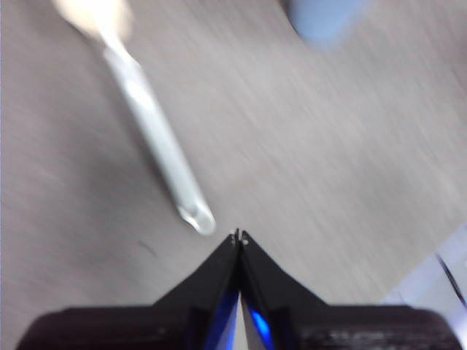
the brush handle est. width: 24 mm
estimated depth of the brush handle: 285 mm
the brush handle estimated length: 183 mm
